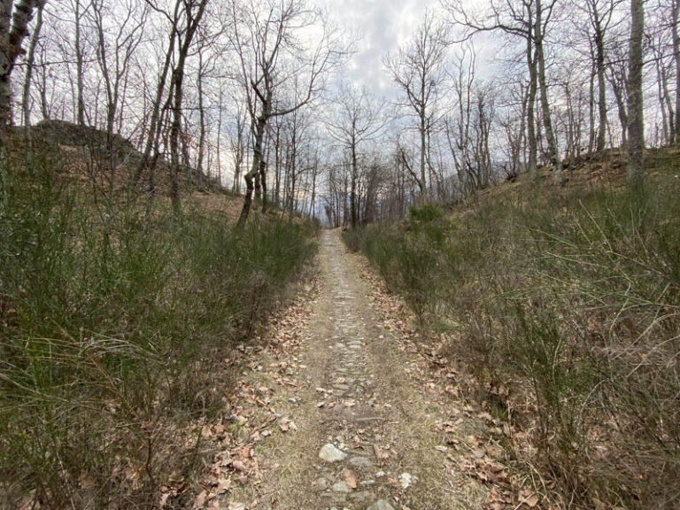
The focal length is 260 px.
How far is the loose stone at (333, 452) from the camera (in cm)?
227.5
